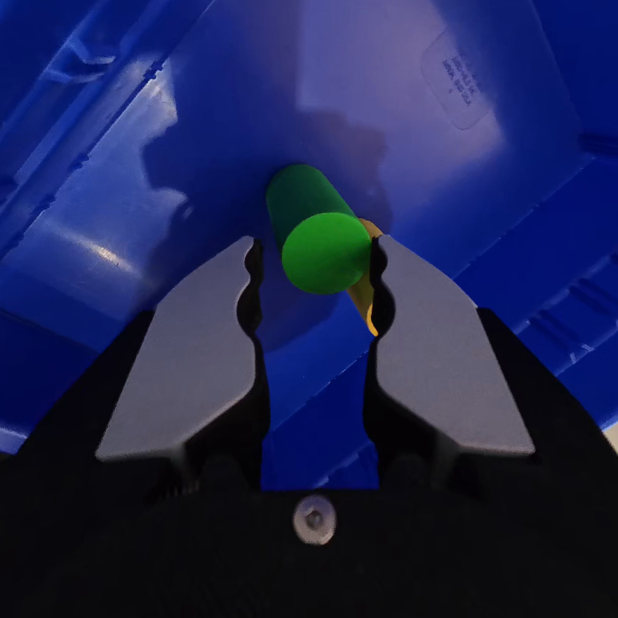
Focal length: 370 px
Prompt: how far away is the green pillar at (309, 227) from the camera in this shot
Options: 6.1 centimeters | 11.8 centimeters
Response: 11.8 centimeters

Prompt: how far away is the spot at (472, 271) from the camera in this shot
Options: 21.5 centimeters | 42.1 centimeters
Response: 21.5 centimeters

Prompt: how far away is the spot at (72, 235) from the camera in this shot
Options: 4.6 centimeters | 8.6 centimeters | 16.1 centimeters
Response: 16.1 centimeters

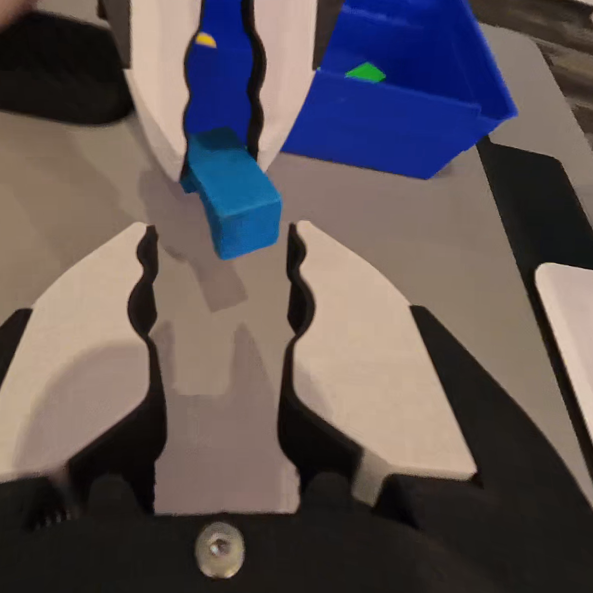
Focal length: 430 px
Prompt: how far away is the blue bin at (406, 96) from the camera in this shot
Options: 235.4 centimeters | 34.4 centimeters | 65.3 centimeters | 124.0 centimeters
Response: 34.4 centimeters

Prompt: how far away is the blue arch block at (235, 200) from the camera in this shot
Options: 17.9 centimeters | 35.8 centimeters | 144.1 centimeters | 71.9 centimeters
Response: 17.9 centimeters

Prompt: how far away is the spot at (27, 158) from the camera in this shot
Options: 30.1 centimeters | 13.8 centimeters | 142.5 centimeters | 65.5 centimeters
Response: 30.1 centimeters

